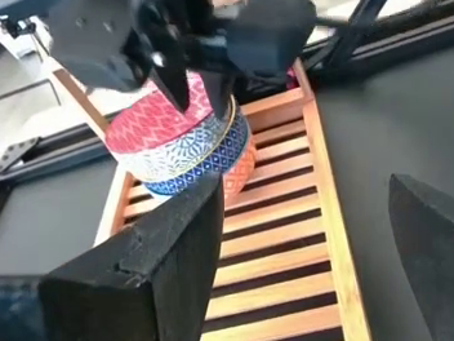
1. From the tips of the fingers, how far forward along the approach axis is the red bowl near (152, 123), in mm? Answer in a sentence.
Counting only the direction the gripper points, the red bowl near (152, 123) is ahead of the jaw tips by 248 millimetres.
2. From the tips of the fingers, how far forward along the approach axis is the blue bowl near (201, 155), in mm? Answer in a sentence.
Counting only the direction the gripper points, the blue bowl near (201, 155) is ahead of the jaw tips by 225 millimetres.
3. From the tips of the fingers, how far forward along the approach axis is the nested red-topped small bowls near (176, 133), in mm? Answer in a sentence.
Counting only the direction the gripper points, the nested red-topped small bowls near (176, 133) is ahead of the jaw tips by 218 millimetres.
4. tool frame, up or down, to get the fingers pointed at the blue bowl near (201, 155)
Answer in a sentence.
To aim directly at the blue bowl near (201, 155), the end effector must shift, in its own frame, down.
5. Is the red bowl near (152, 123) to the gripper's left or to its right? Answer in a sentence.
The red bowl near (152, 123) lies to the gripper's left.
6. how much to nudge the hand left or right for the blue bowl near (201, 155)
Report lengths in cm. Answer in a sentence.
Measured sideways from the fingers, the position of the blue bowl near (201, 155) is 6.8 centimetres left.
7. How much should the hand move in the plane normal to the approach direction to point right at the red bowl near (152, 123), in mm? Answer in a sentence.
In the end effector's frame, pointing the fingers straight at the red bowl near (152, 123) calls for a shift of 114 millimetres left and 75 millimetres down.
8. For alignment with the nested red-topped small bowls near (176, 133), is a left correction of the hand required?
Yep.
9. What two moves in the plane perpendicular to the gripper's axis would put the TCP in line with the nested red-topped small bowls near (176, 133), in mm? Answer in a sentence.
The sideways and vertical offset from the gripper's axis to the nested red-topped small bowls near (176, 133) is 87 millimetres left and 73 millimetres down.
